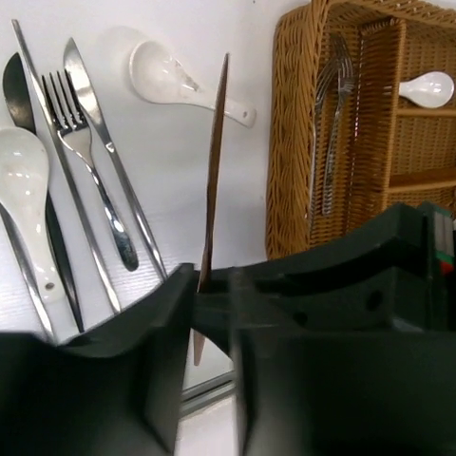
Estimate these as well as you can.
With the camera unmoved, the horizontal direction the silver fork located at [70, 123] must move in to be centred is right.
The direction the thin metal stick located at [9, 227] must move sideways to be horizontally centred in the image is right.
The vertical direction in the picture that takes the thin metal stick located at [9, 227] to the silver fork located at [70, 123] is up.
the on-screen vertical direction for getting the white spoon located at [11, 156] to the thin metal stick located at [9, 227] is down
